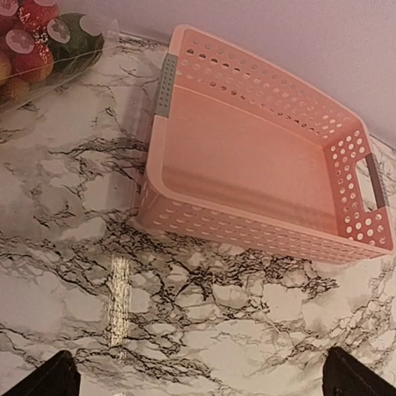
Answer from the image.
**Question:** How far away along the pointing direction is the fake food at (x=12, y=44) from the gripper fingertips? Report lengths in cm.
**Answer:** I'd say 15.4 cm.

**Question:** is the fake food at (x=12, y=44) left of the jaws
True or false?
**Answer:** True.

